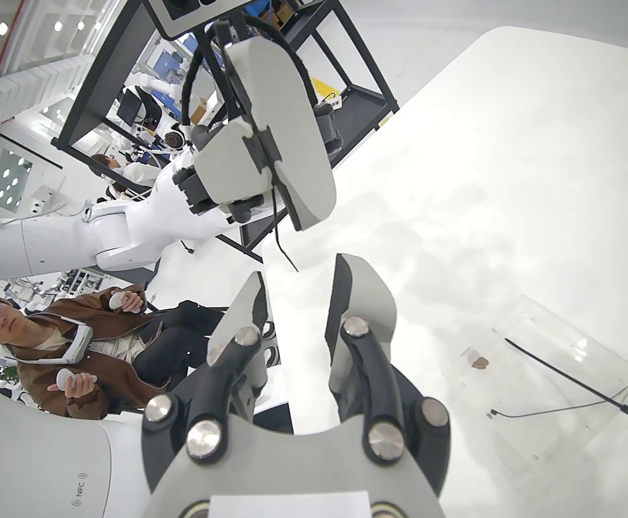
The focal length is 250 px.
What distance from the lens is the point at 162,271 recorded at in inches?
101.96

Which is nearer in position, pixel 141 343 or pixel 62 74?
pixel 141 343

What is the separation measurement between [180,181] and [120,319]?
115.8 cm

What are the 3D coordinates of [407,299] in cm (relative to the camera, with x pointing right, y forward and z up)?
(11.0, 30.1, -5.2)

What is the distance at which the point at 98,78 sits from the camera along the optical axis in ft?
1.815

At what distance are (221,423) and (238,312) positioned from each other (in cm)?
3.8

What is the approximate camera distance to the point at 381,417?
61 millimetres

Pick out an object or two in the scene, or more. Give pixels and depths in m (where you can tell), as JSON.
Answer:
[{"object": "table", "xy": [496, 145], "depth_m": 0.307}, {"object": "clear tray", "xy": [521, 411]}, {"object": "zip tie", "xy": [278, 238]}]

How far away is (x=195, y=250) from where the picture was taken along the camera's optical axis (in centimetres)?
223.7

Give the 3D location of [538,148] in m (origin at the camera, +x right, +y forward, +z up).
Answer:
(0.256, 0.273, 0.126)

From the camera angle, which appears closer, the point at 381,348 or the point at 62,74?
the point at 381,348

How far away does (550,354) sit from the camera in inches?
7.89

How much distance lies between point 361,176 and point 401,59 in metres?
1.683

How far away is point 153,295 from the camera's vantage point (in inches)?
96.28

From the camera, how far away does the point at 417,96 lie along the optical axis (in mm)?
440

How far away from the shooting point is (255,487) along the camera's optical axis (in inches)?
2.06

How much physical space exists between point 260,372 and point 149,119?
91.91 inches

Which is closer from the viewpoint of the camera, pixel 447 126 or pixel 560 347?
pixel 560 347
